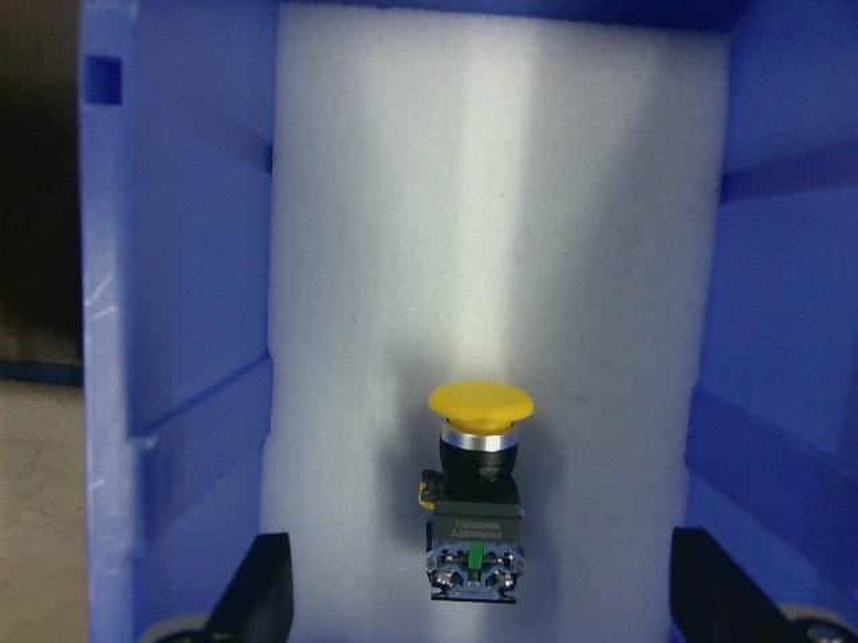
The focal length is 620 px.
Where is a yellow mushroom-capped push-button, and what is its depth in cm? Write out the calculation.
Location: (475, 407)
Endpoints: (431, 408), (532, 408)
Size in the image = 532 - 431 = 101 px
Real size ~ 3.8 cm
Depth = focal length * real size / size in the image = 620 * 3.8 / 101 = 23.3 cm
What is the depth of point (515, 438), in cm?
22.8
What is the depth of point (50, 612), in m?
0.298
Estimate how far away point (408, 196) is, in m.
0.245
